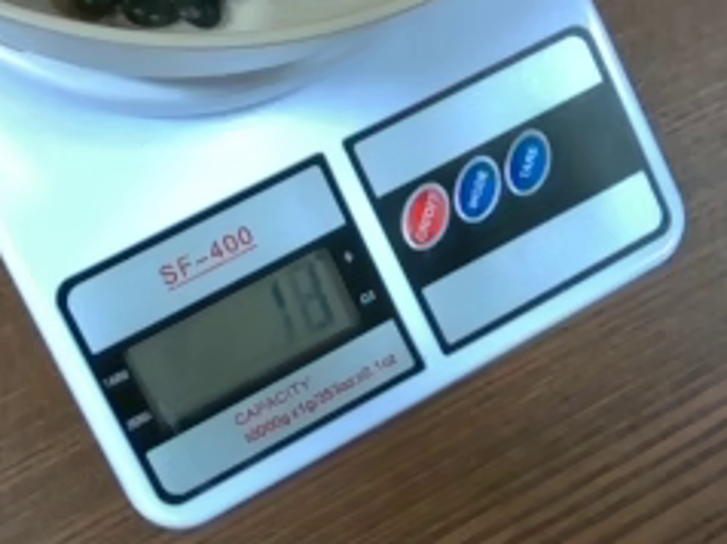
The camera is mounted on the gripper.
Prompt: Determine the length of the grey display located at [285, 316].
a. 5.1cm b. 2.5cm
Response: a

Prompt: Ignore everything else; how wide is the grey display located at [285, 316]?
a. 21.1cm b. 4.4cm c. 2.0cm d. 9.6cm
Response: c

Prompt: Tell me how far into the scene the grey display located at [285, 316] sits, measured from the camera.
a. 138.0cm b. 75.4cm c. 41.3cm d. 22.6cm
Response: d

